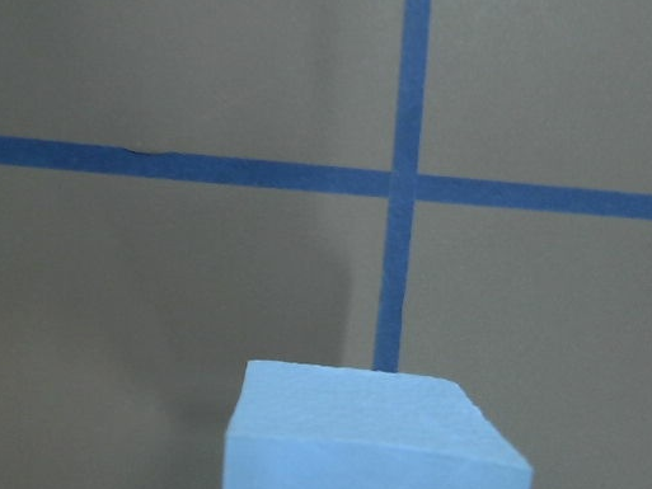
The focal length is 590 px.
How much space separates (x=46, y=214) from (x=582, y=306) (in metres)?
0.206

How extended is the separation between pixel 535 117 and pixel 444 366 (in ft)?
0.331

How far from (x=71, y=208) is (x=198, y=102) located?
0.060 meters

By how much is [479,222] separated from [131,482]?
0.542ft

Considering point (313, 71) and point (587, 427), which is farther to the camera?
point (587, 427)

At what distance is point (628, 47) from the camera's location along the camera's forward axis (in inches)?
9.11

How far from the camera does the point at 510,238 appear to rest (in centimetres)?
23.0

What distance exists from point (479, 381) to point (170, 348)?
0.393 ft

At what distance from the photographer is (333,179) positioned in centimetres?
22.1

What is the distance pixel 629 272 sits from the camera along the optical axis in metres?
0.237

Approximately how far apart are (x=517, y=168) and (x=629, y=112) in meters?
0.049

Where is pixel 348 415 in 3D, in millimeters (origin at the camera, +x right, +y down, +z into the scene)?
(5, 35, 121)

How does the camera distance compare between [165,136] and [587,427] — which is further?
[587,427]

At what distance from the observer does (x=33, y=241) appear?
0.209m

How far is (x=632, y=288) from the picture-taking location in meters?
0.238

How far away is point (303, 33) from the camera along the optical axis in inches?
8.51

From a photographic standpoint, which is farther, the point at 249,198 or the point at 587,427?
the point at 587,427

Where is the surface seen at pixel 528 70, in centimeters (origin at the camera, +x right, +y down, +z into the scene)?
(7.6, -6.5, 22.7)

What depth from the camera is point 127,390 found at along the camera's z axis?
216mm

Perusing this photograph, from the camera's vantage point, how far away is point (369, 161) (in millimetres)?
222

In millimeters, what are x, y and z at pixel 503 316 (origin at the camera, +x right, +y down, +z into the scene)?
(69, 28, 232)
